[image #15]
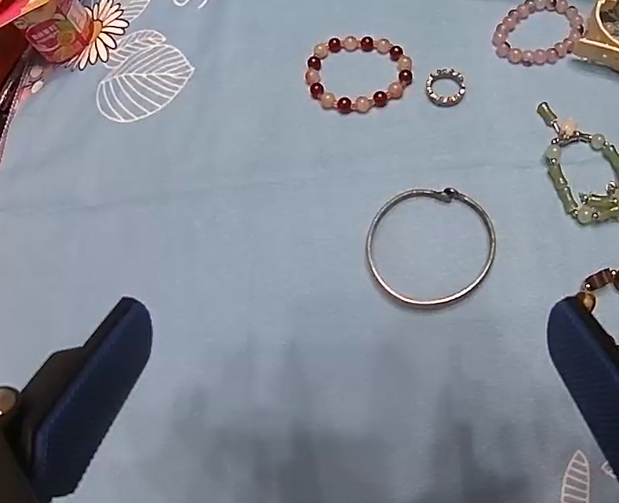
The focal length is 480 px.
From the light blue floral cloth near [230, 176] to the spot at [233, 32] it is eleven centimetres.
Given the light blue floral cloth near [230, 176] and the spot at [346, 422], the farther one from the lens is the light blue floral cloth near [230, 176].
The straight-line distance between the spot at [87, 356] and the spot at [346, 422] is fourteen centimetres.
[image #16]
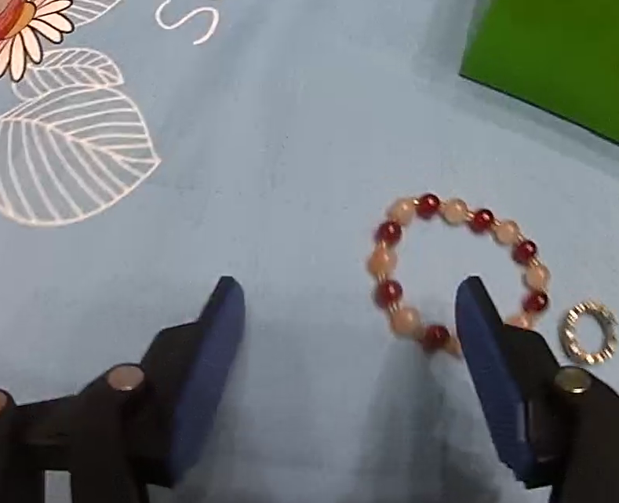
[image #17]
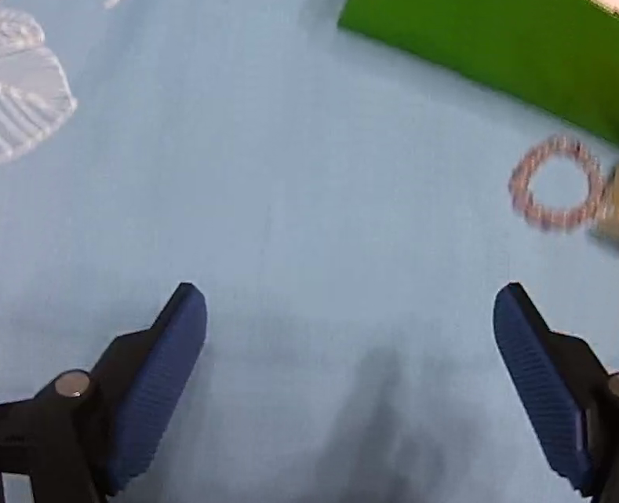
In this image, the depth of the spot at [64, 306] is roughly fourteen centimetres.
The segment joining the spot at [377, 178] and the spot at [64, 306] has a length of twelve centimetres.
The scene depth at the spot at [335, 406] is fifteen centimetres.
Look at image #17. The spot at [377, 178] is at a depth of nineteen centimetres.
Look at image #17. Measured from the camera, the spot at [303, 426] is fifteen centimetres away.
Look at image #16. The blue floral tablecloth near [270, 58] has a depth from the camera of eighteen centimetres.
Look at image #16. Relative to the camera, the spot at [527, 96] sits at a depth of eighteen centimetres.
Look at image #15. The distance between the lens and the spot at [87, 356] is nine centimetres.
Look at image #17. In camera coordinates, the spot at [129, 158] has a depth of sixteen centimetres.
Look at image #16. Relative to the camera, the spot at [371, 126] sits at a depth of seventeen centimetres.
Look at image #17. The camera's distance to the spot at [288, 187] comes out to eighteen centimetres.
